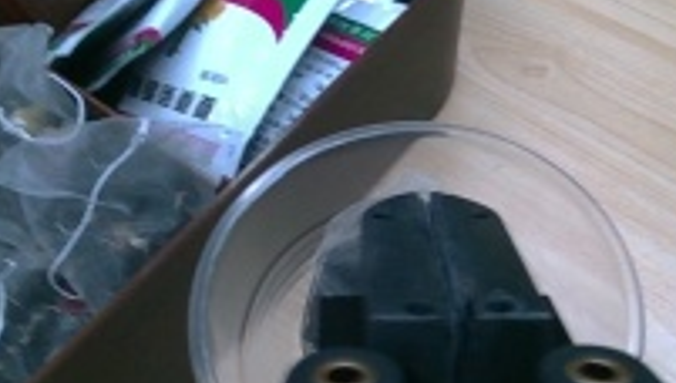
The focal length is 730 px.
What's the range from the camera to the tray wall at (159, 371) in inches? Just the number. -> 7.0
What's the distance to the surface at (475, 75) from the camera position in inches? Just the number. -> 10.4
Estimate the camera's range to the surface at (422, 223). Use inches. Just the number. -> 4.5
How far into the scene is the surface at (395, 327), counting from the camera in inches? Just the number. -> 3.2
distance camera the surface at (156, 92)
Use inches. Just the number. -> 8.6
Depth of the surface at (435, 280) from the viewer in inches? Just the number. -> 3.5
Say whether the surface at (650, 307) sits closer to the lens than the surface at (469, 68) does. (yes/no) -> yes
